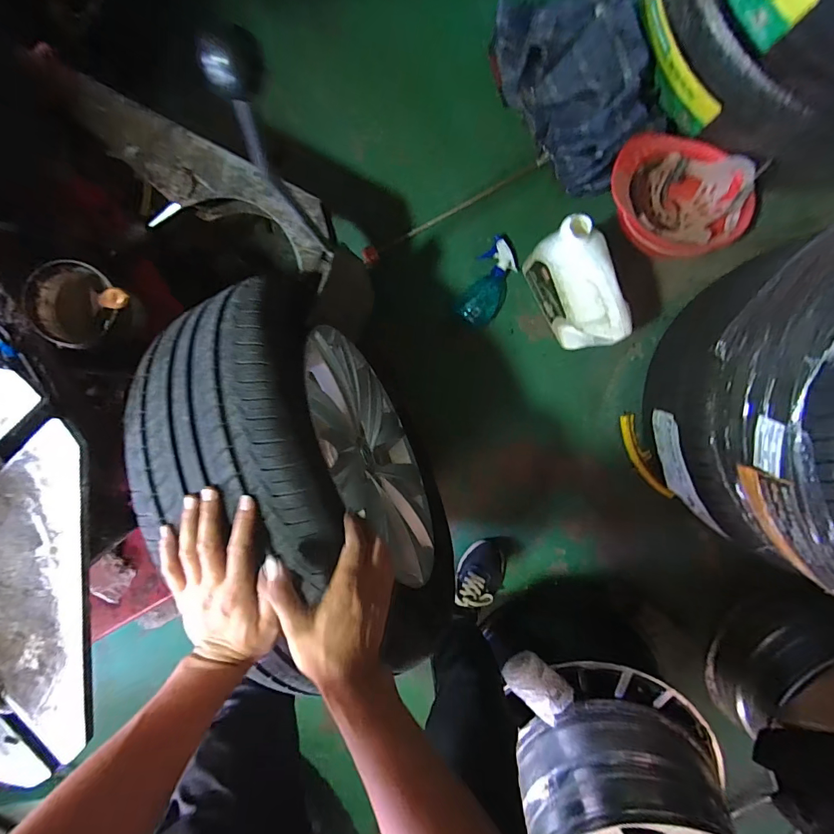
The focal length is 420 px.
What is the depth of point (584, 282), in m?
0.774
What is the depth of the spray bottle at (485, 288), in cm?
94.5
